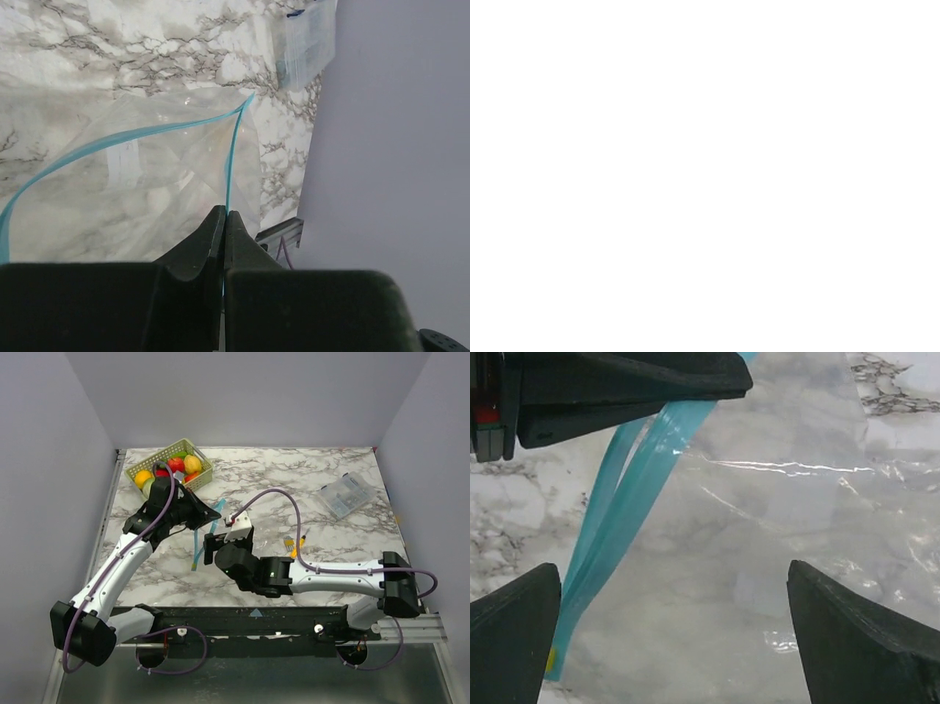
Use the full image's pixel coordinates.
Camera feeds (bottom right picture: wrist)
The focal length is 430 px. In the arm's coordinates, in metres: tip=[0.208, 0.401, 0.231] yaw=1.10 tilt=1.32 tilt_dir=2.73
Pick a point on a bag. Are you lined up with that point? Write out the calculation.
Bag: at (775, 548)
Going straight down, the gripper lands at: (751, 655)
Offset right in the picture ≈ 0.026 m
Offset up in the picture ≈ 0.085 m
Picture right, in the arm's axes = (cos(yaw), sin(yaw)) = (cos(1.10), sin(1.10)) = (0.454, 0.891)
Picture up, in the arm's axes = (-sin(yaw), cos(yaw)) = (-0.891, 0.454)
Move = offset right × picture right + offset up × picture up = 0.026 × (0.454, 0.891) + 0.085 × (-0.891, 0.454) = (-0.064, 0.062) m
New position = tip + move = (0.208, 0.401) + (-0.064, 0.062) = (0.144, 0.463) m
Length of the move = √((-0.064)² + 0.062²) = 0.089 m
Lined up (within 0.02 m)? 0.089 ≥ 0.02, so no
